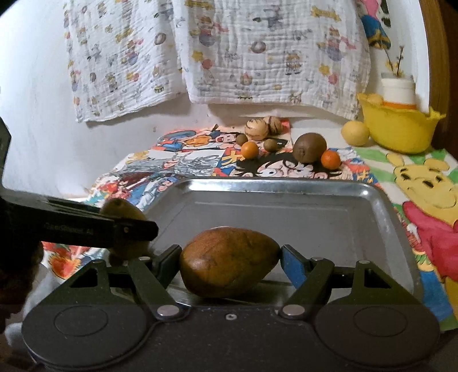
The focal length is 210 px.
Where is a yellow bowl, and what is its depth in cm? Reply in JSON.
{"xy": [398, 129], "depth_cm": 29.9}
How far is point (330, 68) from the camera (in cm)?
39.5
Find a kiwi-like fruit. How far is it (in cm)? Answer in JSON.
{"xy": [123, 210], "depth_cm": 17.2}
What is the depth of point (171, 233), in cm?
24.6
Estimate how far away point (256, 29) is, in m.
0.390
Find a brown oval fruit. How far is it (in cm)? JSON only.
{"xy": [229, 266], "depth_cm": 11.7}
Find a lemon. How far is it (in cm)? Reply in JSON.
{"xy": [355, 133], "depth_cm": 37.4}
